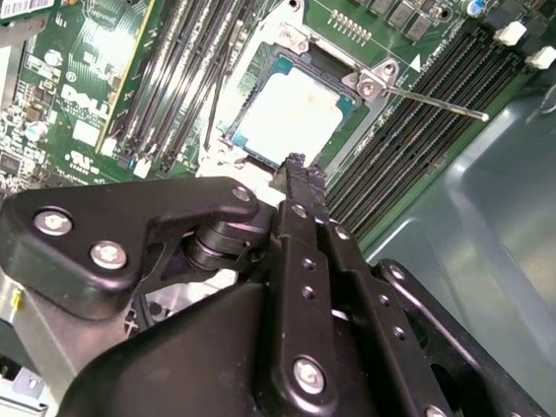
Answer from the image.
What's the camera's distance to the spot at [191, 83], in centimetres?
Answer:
19.9
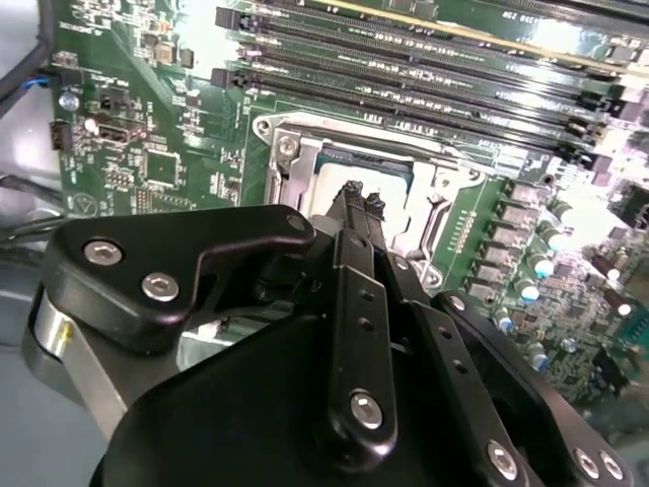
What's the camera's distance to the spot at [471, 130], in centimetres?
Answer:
16.6
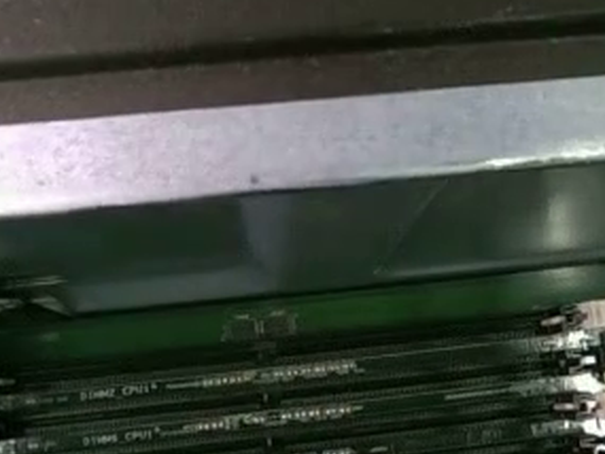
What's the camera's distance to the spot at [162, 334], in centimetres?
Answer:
20.4
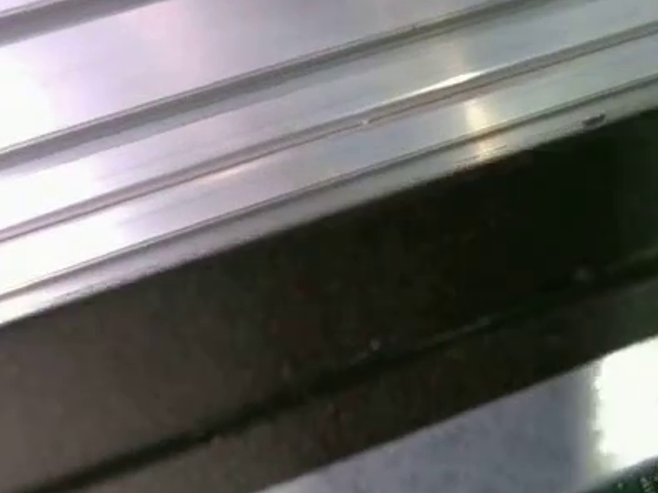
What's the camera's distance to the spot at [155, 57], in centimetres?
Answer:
21.4
